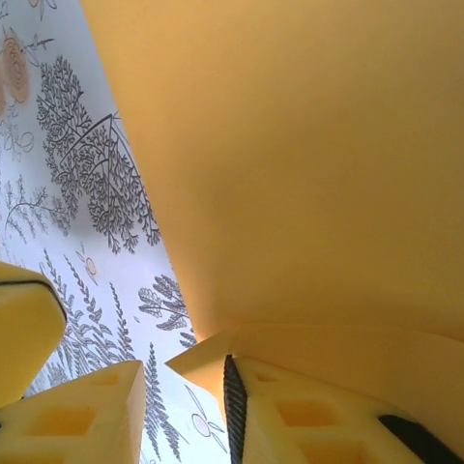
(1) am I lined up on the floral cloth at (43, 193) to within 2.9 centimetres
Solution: No.
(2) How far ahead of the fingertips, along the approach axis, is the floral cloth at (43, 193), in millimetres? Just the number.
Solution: 98
